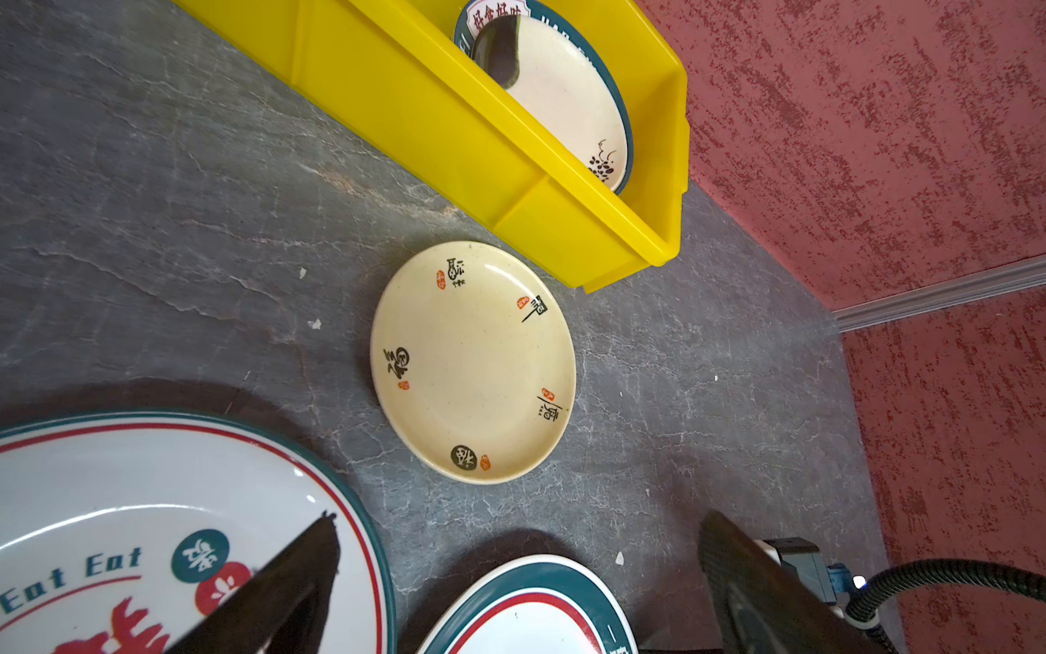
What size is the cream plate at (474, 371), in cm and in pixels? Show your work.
Real span ≈ 14.9 cm
Edges: (459, 241), (486, 483)
Apparent span = √((486 − 459)² + (483 − 241)²) = 244 px
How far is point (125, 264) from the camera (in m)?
0.169
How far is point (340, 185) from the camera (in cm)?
23.7
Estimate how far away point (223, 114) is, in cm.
21.0
